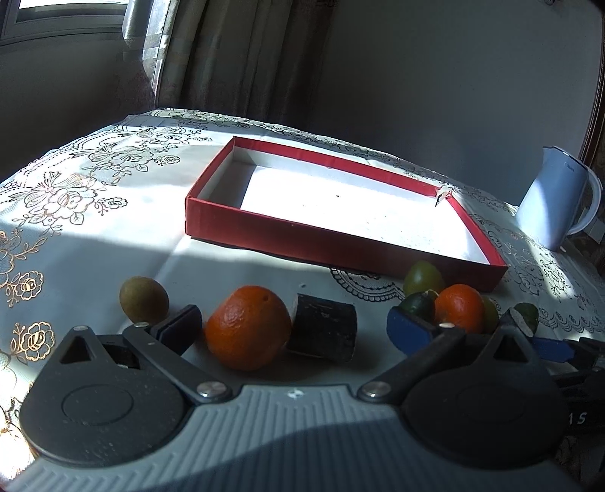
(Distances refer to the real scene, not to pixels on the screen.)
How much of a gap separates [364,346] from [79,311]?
17.6cm

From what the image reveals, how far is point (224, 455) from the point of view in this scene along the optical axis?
0.123ft

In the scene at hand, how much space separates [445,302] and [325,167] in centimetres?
24.5

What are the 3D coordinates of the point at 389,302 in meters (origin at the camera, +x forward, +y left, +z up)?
(0.204, -0.073, -0.048)

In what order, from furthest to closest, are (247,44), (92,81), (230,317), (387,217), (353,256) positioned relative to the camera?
(247,44) → (92,81) → (387,217) → (353,256) → (230,317)

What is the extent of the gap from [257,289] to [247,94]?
859mm

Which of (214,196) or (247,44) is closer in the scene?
(214,196)

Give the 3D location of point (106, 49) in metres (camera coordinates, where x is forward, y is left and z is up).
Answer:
(0.489, 0.499, 0.503)

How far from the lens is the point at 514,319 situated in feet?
0.54

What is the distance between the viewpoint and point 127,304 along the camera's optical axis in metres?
0.12

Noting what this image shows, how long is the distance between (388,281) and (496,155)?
1272mm

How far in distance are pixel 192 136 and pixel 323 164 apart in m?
0.23

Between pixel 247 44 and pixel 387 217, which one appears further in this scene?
pixel 247 44

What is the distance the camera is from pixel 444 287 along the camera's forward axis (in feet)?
0.64

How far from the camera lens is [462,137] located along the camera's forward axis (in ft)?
3.53

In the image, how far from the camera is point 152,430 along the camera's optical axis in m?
0.04

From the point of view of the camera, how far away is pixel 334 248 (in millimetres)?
211

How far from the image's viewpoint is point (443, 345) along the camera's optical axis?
0.08 meters

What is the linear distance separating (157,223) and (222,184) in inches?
3.83

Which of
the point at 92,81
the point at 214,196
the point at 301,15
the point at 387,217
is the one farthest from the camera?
the point at 301,15

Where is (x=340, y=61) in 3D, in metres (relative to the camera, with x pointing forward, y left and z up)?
(1.111, -0.211, 0.826)

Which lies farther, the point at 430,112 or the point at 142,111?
the point at 430,112

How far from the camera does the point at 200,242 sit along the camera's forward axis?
21.0 cm
